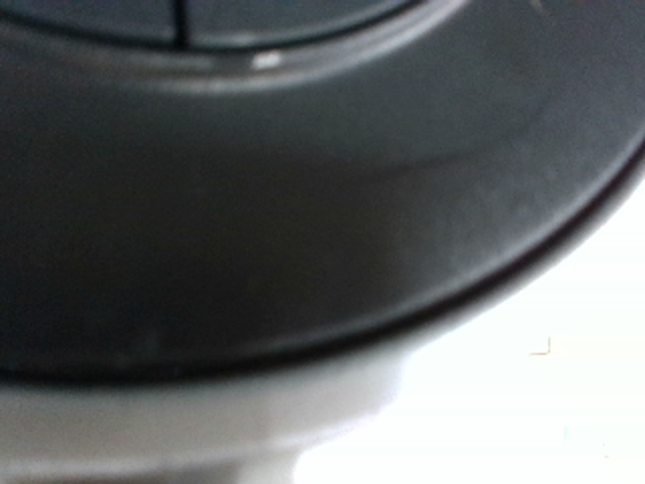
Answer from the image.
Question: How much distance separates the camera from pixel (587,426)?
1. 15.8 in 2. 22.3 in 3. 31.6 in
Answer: 1.

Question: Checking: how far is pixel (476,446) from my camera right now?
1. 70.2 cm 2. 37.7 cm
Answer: 2.

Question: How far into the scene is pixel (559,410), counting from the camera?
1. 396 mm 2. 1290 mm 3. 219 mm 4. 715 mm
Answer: 1.

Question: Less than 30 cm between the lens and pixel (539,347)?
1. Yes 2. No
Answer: 2.

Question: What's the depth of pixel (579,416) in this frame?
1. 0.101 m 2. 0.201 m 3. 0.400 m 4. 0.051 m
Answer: 3.

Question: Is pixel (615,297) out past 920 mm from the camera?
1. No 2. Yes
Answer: 1.

